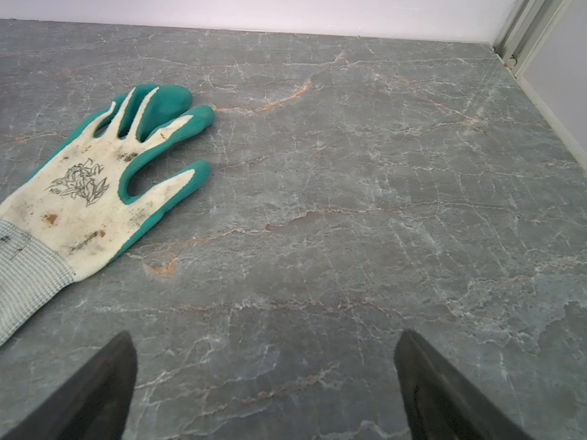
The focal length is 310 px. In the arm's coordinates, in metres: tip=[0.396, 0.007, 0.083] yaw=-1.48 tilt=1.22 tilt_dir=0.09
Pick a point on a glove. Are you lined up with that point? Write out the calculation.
Glove: at (72, 219)
Spot straight below the gripper: (267, 400)
Offset right in the picture ≈ -0.121 m
Offset up in the picture ≈ 0.084 m
Picture right, in the arm's axes = (cos(yaw), sin(yaw)) = (cos(-1.48), sin(-1.48)) = (0.091, -0.996)
Picture up, in the arm's axes = (-sin(yaw), cos(yaw)) = (0.996, 0.091)
Move = offset right · picture right + offset up · picture up = -0.121 · (0.091, -0.996) + 0.084 · (0.996, 0.091) = (0.073, 0.128) m
New position = tip + move = (0.396, 0.007) + (0.073, 0.128) = (0.469, 0.135) m
Distance to move = √(0.073² + 0.128²) = 0.147 m
Lined up (within 0.02 m)? 0.147 ≥ 0.02, so no
